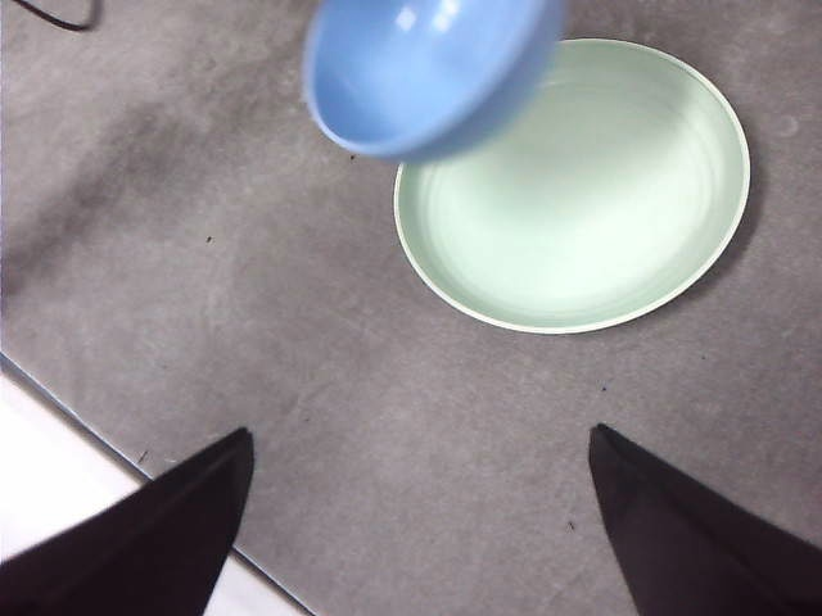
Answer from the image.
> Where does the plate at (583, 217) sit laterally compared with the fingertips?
96 mm to the right.
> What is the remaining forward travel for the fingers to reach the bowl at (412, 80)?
261 mm.
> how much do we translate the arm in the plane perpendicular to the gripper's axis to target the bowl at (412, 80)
5 mm to the left and 73 mm up.
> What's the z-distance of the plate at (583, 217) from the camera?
344 mm.
